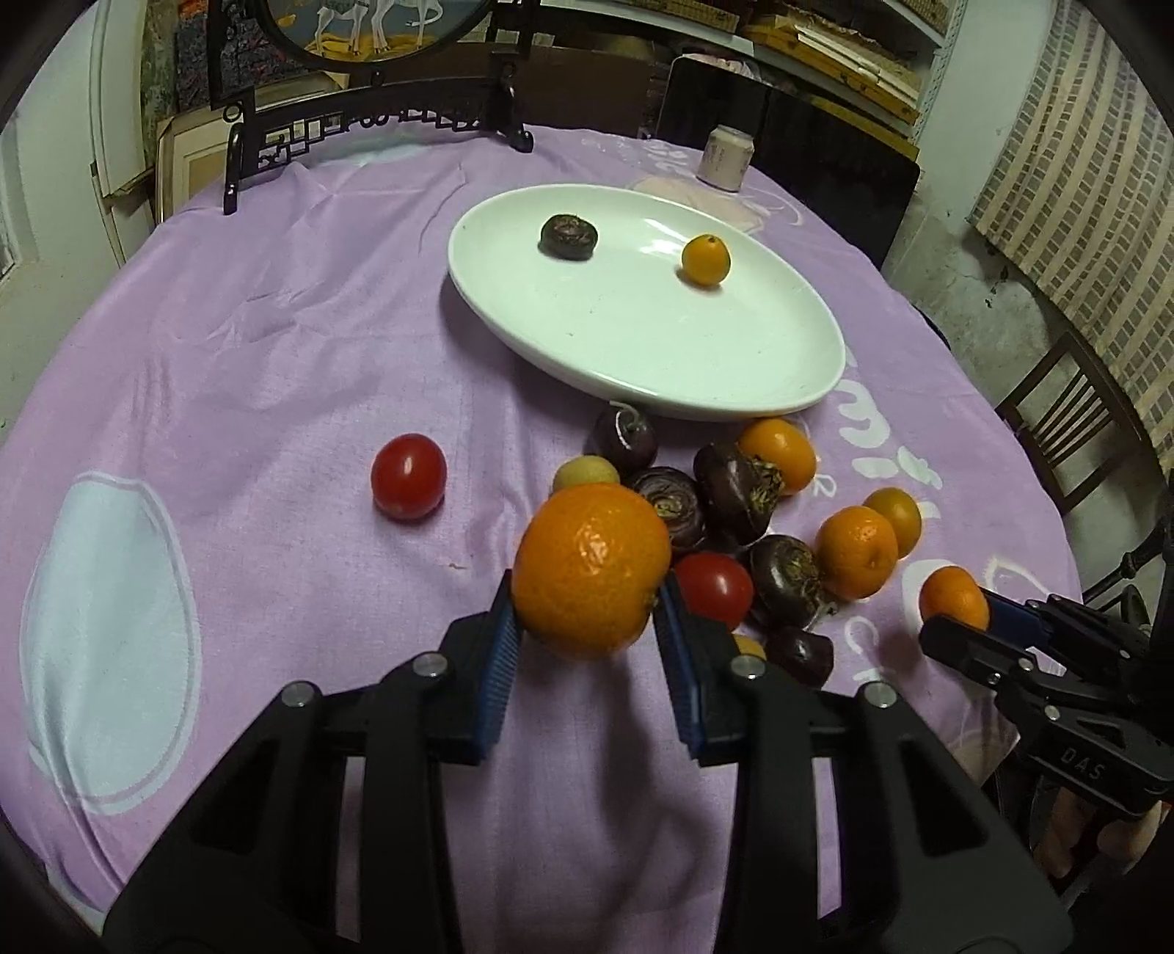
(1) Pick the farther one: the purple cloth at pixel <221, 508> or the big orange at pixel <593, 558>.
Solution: The purple cloth.
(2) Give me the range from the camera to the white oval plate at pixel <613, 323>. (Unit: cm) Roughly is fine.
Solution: About 25 centimeters.
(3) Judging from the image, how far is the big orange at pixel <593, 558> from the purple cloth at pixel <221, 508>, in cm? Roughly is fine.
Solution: About 15 centimeters.
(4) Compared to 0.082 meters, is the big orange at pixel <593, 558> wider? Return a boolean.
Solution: False
